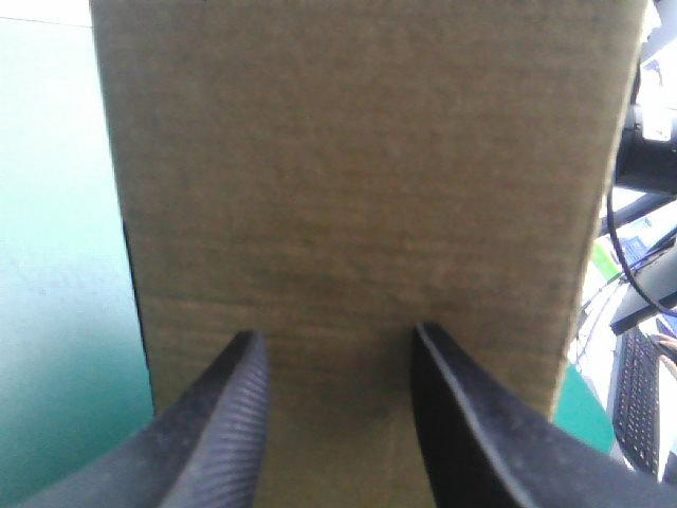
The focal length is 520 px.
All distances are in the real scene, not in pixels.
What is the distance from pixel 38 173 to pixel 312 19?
0.421 meters

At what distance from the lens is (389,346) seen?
0.121 meters

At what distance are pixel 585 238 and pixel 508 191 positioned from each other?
0.019 meters

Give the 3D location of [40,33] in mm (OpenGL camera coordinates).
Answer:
(-288, 191, -520)

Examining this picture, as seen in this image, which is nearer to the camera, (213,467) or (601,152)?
(213,467)

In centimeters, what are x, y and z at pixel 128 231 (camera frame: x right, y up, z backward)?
(-4.5, -0.1, -11.6)

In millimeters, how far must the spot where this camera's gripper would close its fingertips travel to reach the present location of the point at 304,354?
10

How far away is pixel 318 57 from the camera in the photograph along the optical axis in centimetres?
9.9

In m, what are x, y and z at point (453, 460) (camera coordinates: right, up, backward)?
(0.020, -0.039, -0.087)

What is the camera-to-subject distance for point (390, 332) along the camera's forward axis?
0.393ft

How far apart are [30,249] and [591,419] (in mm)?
726

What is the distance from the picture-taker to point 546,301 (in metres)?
0.113

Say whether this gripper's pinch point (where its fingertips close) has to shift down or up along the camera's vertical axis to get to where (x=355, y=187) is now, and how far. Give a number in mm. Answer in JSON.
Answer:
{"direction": "up", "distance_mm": 40}

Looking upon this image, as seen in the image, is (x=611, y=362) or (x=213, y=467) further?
(x=611, y=362)

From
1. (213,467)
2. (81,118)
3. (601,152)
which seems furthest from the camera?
(81,118)

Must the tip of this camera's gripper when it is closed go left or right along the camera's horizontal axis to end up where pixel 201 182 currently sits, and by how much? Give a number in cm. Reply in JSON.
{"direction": "left", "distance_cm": 2.9}

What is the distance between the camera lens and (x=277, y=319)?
0.397ft

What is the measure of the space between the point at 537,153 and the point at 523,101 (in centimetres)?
1.1

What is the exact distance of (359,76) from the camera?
0.099 meters

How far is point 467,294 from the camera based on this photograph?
0.115 m

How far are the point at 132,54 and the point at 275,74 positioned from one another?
0.090ft

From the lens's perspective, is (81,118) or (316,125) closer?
(316,125)

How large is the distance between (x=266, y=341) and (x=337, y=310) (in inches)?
0.76

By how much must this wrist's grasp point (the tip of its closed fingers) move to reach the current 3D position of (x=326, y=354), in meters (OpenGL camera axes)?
(-0.003, 0.002, -0.004)

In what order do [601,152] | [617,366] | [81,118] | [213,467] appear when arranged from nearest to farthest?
[213,467] < [601,152] < [81,118] < [617,366]

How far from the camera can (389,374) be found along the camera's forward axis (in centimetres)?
12.4

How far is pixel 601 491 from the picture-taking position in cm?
5.9
